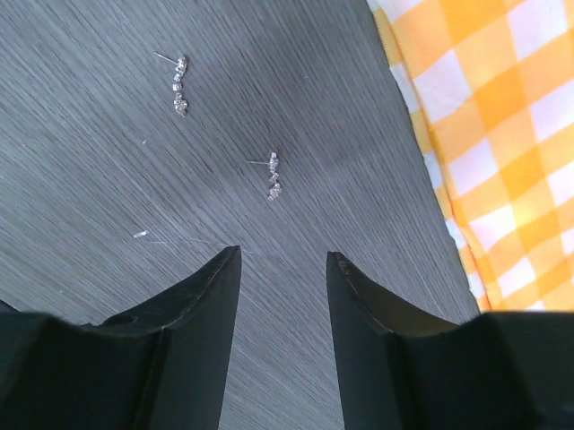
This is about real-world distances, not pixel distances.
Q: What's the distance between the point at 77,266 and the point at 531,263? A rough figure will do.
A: 29 cm.
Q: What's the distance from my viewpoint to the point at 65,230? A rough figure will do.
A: 19 cm.
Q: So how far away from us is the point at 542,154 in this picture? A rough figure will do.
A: 20 cm.
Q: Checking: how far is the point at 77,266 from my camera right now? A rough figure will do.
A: 20 cm.
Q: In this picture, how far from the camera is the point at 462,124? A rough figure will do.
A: 18 cm.
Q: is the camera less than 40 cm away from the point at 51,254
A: Yes.
